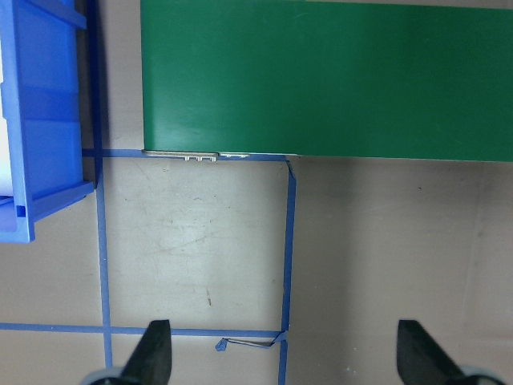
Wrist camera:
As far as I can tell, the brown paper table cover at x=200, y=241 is 18.8 inches from the camera.
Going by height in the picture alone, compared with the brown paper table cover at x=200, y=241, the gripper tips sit lower.
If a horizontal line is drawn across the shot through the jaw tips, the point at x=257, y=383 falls below it.
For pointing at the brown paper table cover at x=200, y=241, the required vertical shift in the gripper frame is down.
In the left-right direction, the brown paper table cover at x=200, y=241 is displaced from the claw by 3.5 inches left.
